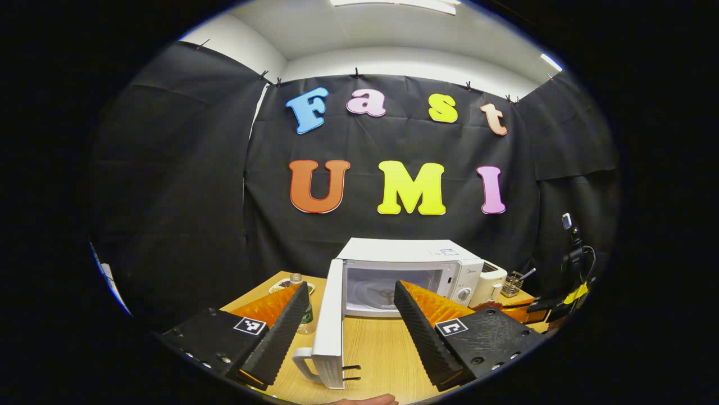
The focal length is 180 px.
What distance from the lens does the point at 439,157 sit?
32.59 inches

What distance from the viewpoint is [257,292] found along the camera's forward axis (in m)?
0.514

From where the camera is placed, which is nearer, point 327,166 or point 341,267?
point 341,267

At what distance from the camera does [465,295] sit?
14.29 inches

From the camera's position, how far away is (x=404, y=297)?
117 millimetres

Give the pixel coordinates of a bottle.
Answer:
[306, 315]

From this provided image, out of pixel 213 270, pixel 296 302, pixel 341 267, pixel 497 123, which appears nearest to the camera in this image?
pixel 296 302

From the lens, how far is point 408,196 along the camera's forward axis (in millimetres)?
821

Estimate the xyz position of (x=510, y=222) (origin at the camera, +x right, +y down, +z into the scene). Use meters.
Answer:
(0.838, 0.110, 0.717)

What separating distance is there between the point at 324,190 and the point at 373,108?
1.920 ft

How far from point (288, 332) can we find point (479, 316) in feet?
0.370

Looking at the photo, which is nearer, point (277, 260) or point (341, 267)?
point (341, 267)

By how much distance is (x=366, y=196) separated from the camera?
32.84 inches

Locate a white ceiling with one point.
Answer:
(387, 34)

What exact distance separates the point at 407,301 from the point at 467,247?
2.722 feet

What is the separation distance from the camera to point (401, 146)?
84.9 centimetres

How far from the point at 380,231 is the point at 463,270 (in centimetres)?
48.6

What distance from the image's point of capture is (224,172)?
66.5cm

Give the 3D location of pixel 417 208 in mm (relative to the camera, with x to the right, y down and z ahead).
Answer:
(280, 19, 813)
